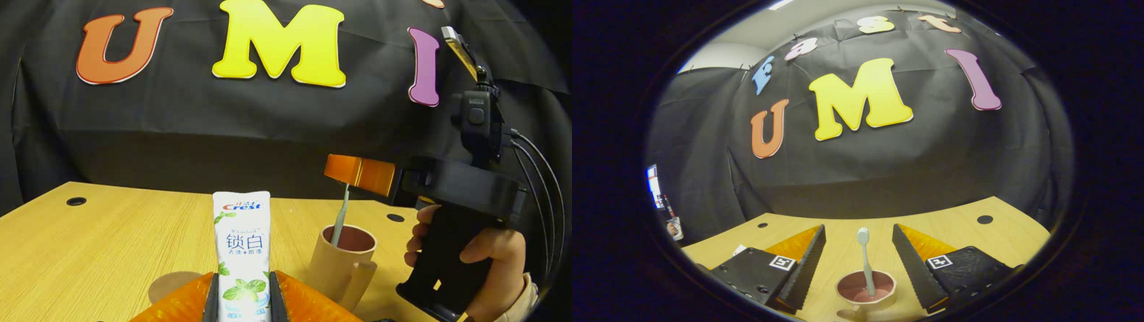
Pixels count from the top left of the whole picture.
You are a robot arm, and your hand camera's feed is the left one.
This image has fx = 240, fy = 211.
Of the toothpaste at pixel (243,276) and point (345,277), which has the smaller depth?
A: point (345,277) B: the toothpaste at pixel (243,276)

B

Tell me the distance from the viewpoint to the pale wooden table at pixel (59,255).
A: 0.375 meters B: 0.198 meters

B

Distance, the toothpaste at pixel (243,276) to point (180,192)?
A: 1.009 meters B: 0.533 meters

B

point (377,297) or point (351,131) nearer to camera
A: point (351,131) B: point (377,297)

B

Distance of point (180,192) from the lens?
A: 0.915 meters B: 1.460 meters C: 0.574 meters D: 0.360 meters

C

